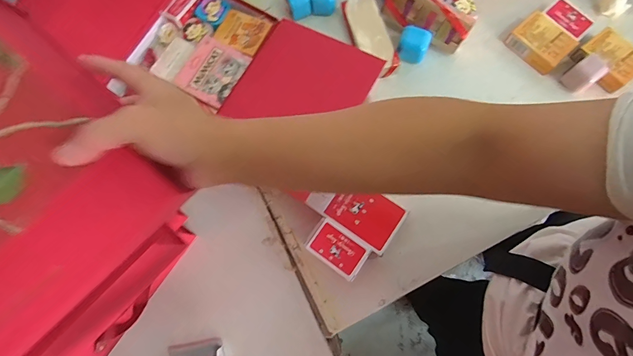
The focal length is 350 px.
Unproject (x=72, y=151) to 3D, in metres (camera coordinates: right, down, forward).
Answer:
(-0.156, -0.017, 0.230)

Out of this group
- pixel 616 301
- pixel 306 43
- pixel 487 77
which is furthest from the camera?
pixel 487 77

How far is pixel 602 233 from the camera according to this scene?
0.244 metres

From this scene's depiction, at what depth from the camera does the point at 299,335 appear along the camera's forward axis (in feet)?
1.876

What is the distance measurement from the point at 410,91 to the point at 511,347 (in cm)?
46.0

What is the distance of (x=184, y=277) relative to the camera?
615mm

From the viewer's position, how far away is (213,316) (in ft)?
1.951

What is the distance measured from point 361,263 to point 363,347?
855 millimetres

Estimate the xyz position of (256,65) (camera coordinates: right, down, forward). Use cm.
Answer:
(-10.5, -19.7, 61.1)

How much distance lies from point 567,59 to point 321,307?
640mm

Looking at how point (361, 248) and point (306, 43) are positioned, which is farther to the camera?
point (306, 43)

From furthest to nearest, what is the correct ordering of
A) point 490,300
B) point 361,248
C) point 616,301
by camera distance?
1. point 361,248
2. point 490,300
3. point 616,301

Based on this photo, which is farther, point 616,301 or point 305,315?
point 305,315

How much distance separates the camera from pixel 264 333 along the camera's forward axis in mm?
583

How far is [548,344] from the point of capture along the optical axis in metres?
0.265

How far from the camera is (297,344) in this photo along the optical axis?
1.863 ft

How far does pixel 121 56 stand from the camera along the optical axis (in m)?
0.651

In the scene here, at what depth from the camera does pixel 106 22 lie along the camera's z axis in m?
0.605

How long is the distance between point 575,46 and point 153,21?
2.528 ft

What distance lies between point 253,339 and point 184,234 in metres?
0.215

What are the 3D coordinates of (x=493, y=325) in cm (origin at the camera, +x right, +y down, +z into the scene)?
(22.1, 18.4, 42.2)

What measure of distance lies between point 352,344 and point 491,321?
927mm

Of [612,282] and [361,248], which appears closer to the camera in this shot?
[612,282]
